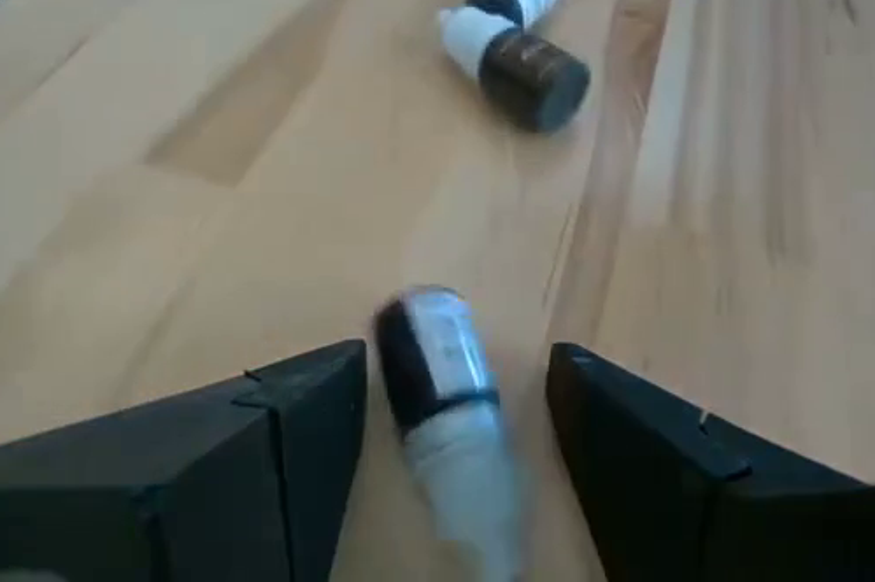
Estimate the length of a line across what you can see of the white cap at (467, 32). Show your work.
Actual size ~ 1.5 cm
Edge pixels: (450, 57), (482, 11)
Size in the image = sqrt((482 - 450)**2 + (57 - 11)**2) = 56 px
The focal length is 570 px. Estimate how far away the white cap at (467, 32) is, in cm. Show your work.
Distance from the camera = focal length * actual size / size in the image = 570 * 1.5 / 56 = 15.3 cm
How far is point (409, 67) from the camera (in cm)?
16.7
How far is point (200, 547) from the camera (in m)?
0.041
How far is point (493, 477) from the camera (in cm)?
9.1
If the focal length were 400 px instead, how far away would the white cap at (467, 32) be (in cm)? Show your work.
Distance from the camera = focal length * actual size / size in the image = 400 * 1.5 / 56 = 10.7 cm
